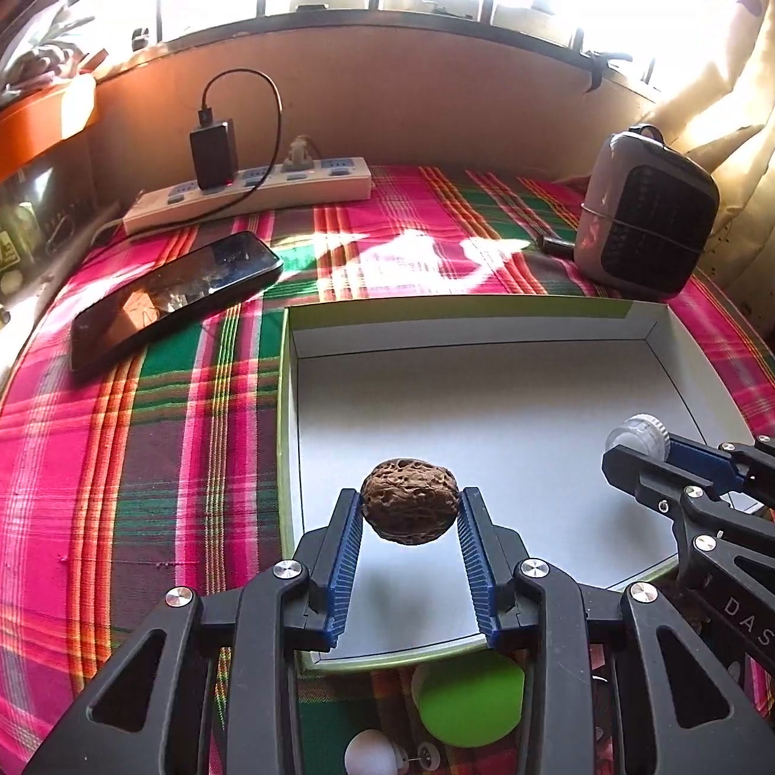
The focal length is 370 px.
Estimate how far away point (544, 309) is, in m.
0.187
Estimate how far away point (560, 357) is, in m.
0.202
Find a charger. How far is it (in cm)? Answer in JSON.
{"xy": [214, 138], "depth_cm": 23.5}
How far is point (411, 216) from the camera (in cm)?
29.8
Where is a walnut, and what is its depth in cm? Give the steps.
Location: (409, 499)
Edges: (362, 501), (458, 501)
Size in the image = 458 − 362 = 96 px
Real size ≈ 2.9 cm
Distance = focal length × real size / size in the image = 370 × 2.9 / 96 = 11.2 cm
